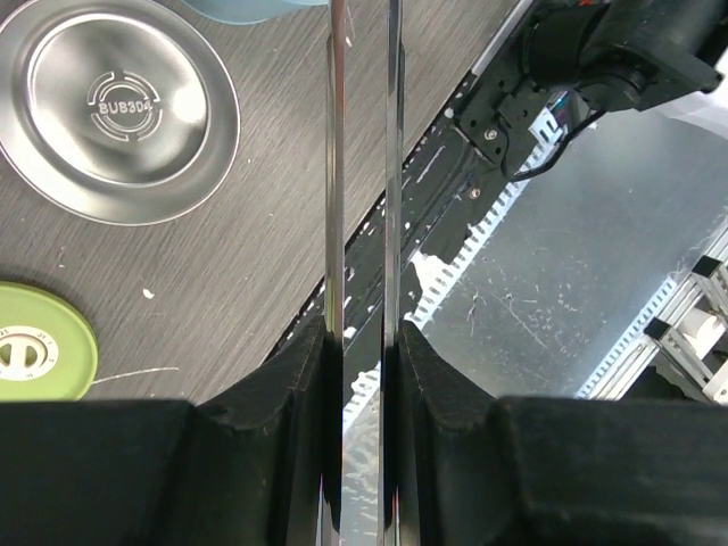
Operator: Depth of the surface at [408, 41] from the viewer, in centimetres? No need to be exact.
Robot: Roughly 34cm from the viewpoint.
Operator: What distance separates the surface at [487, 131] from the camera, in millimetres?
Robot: Somewhere near 389mm.
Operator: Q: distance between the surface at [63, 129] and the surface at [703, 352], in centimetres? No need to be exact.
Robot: Best guess: 93cm.
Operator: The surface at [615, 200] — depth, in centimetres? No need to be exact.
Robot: Maybe 51cm.
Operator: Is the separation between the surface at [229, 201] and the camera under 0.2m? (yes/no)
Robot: No.
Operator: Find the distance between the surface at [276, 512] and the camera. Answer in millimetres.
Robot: 64mm from the camera.
